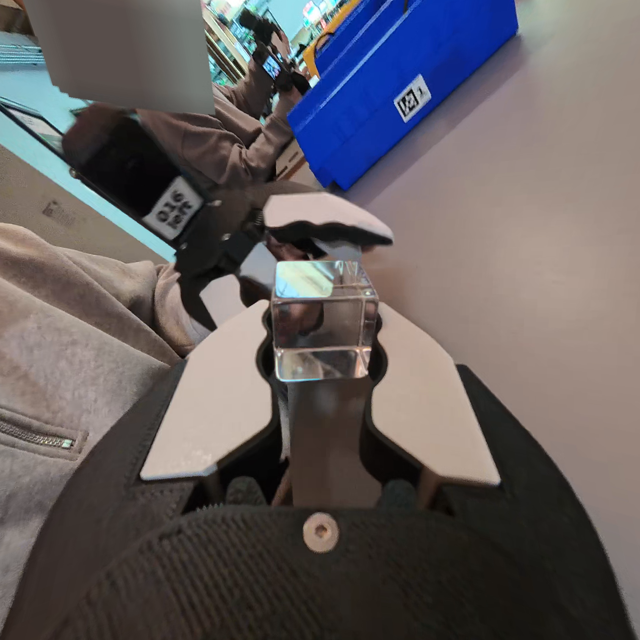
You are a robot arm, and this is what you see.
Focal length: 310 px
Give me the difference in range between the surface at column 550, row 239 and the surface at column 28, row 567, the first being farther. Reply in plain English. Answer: by 5.3 in
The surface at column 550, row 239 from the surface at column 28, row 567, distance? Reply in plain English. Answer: About 9.8 in.
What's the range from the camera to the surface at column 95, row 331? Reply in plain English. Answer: Its depth is about 11.0 in.
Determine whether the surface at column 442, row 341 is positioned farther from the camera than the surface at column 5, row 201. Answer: no
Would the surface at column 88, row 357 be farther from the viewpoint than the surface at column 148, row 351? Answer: no
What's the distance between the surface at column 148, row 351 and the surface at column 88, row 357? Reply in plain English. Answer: Close to 3.3 in.
